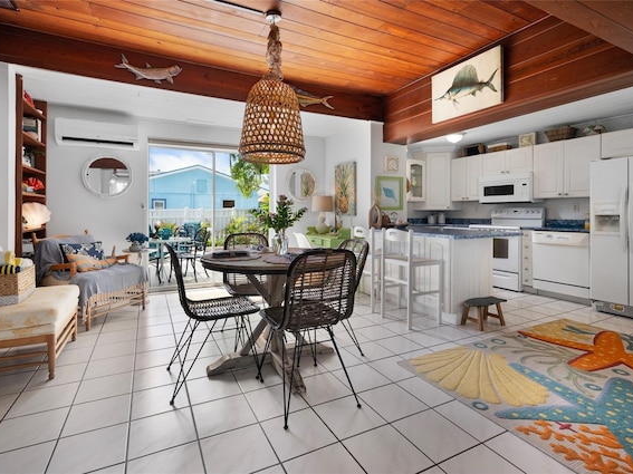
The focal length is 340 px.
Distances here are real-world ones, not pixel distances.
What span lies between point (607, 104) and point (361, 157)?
2.94 m

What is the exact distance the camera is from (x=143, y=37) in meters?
2.94

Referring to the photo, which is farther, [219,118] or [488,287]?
[219,118]

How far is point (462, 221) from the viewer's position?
633 centimetres

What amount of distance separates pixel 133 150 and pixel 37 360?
2.89m

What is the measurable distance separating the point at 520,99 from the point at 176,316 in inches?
158

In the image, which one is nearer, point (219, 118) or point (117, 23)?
point (117, 23)

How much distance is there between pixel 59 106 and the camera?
4117mm

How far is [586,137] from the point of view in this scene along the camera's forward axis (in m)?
4.45

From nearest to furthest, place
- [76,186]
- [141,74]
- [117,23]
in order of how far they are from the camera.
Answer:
[117,23]
[141,74]
[76,186]

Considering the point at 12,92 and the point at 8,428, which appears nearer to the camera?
the point at 8,428

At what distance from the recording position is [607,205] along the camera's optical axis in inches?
149

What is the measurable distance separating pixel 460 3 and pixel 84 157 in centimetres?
447

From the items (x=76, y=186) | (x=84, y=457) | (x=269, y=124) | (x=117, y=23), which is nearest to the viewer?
(x=84, y=457)

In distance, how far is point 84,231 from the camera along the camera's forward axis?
429cm

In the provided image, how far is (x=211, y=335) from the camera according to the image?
311cm

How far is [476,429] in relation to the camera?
174 centimetres

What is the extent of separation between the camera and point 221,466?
57.7 inches

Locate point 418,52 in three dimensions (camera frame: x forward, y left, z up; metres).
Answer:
(3.31, -0.99, 1.80)

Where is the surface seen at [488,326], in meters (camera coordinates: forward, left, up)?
(3.37, -1.70, -0.88)

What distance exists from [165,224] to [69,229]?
1.41 metres

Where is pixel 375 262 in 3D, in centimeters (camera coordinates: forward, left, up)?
(383, -67, -29)

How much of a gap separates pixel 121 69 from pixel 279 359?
3.06m
